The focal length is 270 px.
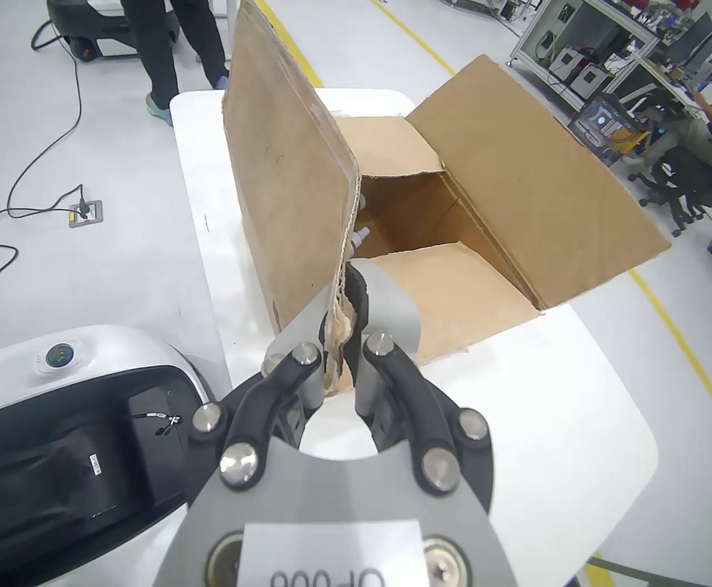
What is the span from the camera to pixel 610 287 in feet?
4.826

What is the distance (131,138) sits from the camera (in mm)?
1205

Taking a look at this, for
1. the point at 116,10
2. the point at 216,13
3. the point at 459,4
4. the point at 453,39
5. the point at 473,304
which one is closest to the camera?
the point at 473,304

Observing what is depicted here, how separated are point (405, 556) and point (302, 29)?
3034 mm

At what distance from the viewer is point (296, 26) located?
210.8 cm

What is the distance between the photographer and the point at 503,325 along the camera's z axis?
239 millimetres

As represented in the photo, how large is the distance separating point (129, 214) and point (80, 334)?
0.690 metres

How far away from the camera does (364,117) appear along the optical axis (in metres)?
0.342

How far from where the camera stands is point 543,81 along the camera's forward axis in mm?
2668

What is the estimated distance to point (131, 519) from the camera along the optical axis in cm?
47.1

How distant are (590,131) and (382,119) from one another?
2.858 metres

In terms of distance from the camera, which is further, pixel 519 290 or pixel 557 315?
pixel 557 315

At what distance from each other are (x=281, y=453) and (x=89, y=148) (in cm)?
170.3

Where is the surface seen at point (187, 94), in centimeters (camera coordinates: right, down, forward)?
(-32.5, -40.2, 53.7)

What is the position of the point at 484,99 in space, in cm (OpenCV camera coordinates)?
(17.3, -22.8, 30.7)

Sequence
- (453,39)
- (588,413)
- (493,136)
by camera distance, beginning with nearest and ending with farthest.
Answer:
(493,136) < (588,413) < (453,39)

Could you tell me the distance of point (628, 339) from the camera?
1.319m

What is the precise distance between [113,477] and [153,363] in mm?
238

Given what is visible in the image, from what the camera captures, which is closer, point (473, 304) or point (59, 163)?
point (473, 304)

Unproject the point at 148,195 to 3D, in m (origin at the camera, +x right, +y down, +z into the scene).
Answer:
(-0.809, -0.377, 1.086)

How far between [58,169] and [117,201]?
0.347m

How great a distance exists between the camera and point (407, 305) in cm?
10.1
